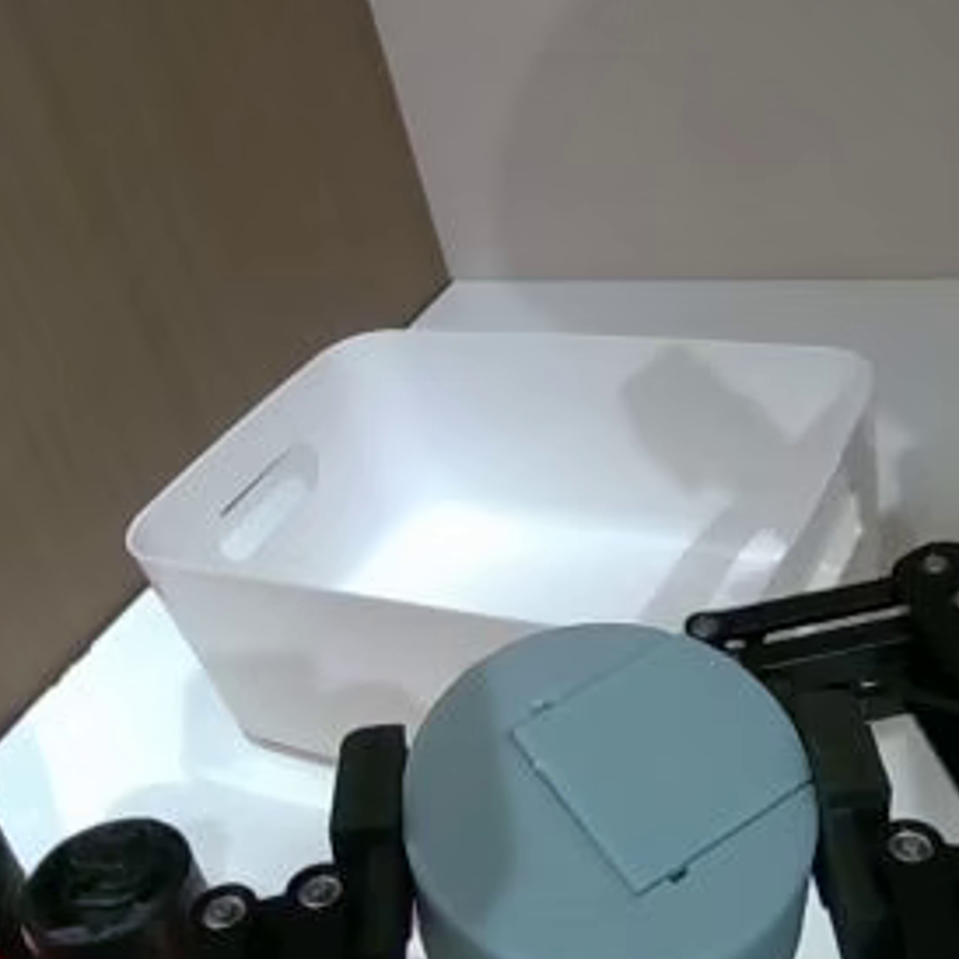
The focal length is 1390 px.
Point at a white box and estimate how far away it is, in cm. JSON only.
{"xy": [428, 498], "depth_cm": 75.5}
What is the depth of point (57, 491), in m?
0.721
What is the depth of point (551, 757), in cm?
17.0
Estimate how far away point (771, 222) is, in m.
0.895
